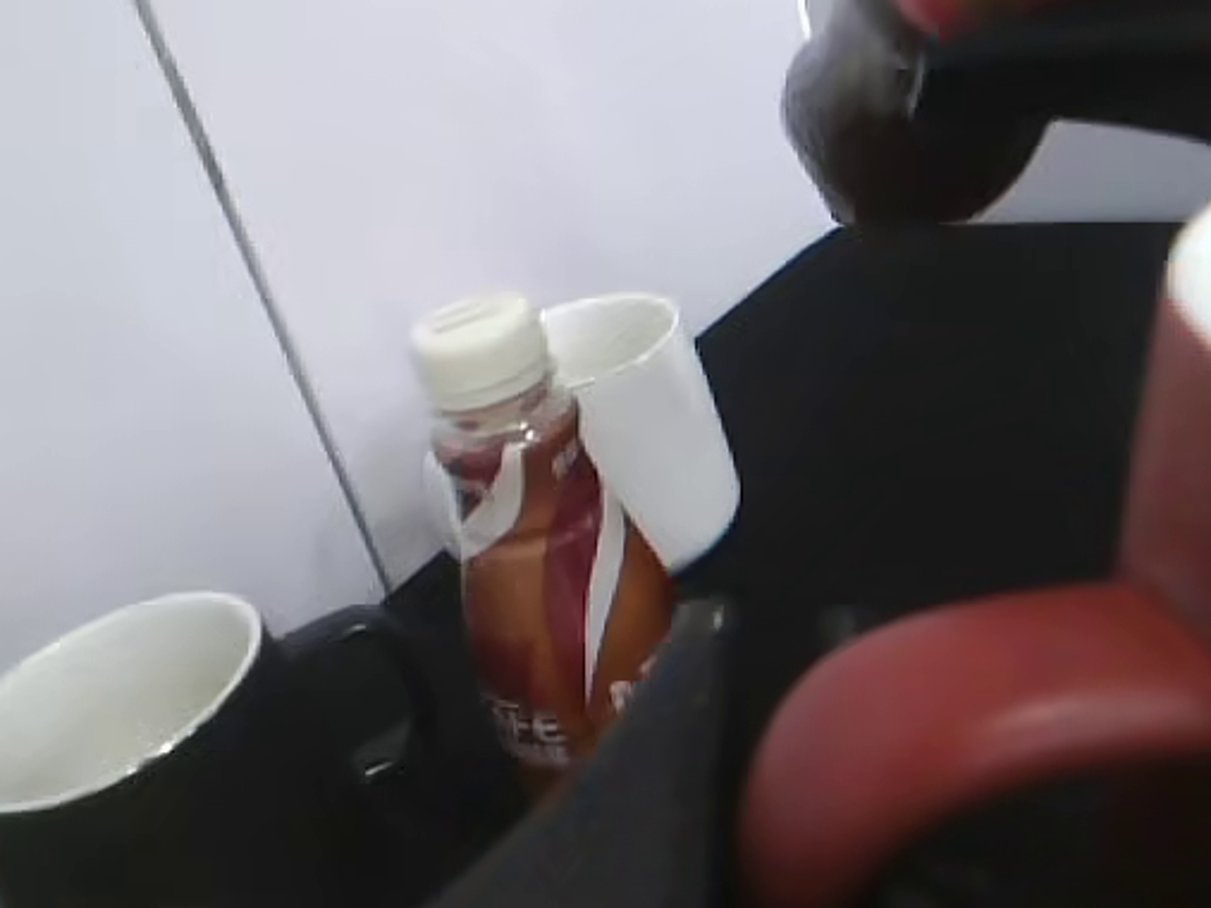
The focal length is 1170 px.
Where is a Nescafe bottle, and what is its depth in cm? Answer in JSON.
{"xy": [564, 586], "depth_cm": 28.9}
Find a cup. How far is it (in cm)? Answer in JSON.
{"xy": [629, 443], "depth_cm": 41.5}
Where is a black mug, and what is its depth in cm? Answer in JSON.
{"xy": [170, 796], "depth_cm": 27.7}
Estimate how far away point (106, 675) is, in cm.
32.8
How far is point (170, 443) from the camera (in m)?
0.395
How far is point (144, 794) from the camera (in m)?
0.274
